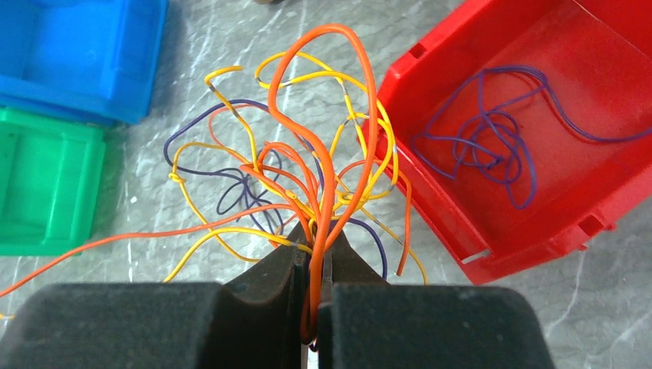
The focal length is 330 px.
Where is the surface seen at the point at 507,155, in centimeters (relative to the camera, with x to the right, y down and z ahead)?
(11.7, -1.8, 22.1)

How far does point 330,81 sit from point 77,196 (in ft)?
0.83

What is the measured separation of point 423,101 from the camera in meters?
0.22

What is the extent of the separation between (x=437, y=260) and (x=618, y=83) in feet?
0.52

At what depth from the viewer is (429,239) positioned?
23.4cm

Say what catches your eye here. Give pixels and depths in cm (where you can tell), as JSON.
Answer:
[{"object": "red bin", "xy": [491, 237]}, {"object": "table", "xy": [191, 45], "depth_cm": 32.2}, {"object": "cables", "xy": [312, 181]}, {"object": "purple wire", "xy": [491, 146]}]

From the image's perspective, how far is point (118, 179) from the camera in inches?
13.17

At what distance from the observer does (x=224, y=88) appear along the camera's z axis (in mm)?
304

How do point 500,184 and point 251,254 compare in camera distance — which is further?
point 251,254

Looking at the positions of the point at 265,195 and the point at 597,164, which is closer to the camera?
the point at 597,164

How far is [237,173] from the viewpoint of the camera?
290 mm

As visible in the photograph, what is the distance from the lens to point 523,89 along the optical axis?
222mm

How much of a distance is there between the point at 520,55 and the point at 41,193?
1.580 feet

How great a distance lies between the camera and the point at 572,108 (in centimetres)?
21.2

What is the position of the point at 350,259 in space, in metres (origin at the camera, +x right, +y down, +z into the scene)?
(0.005, 0.022, 0.094)

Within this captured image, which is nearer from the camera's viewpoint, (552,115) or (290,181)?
(552,115)

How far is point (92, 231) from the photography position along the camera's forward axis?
1.107 feet

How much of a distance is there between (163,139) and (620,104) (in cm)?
36.1
